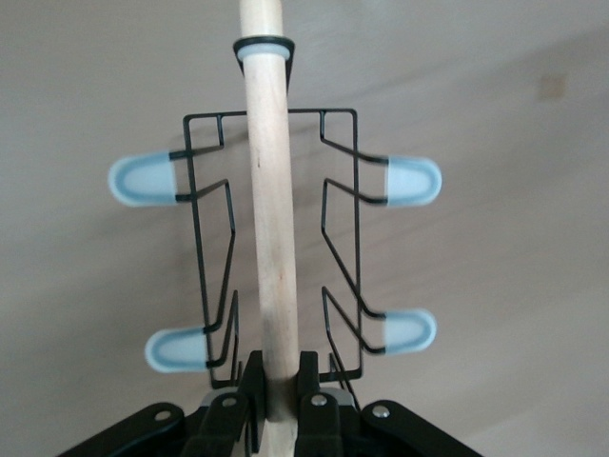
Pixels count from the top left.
So which is further, pixel (264, 169) or pixel (367, 38)?
Farther: pixel (367, 38)
What's the z-distance of pixel (376, 366) from the camera, in m?
It's 0.437m away.
i need the depth for pixel (307, 261)
(in m)
Somewhere near 0.385m.
Tell me how far into the scene pixel (400, 140) sits, measured from the camera. (in m)
The depth is 0.363m.
Along the viewing direction, how far away is pixel (433, 109), in m?
Pixel (433, 109) sits about 0.359m away.
I want to know how far pixel (305, 217) is from the camera. (in m)
About 0.372m.
what's the real distance pixel (264, 169) to pixel (400, 140)
(in m)
Roughly 0.271m in a straight line.
